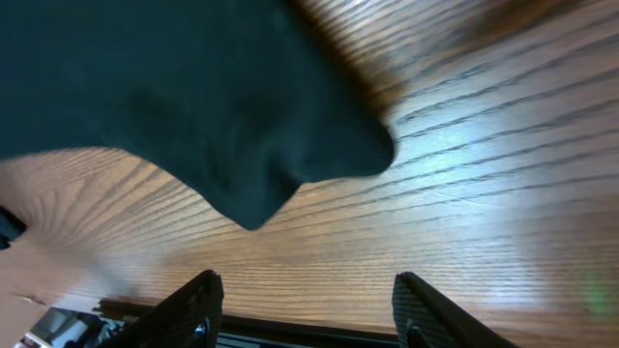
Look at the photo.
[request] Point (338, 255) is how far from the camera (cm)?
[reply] 21.0 cm.
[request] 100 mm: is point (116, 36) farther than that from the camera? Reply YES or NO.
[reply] YES.
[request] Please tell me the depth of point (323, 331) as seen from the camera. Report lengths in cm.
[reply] 28.2 cm.
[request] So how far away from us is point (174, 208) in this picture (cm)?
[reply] 25.1 cm.
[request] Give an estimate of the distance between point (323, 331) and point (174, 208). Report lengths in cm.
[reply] 16.9 cm.
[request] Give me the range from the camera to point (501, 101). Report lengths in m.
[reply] 0.117 m.
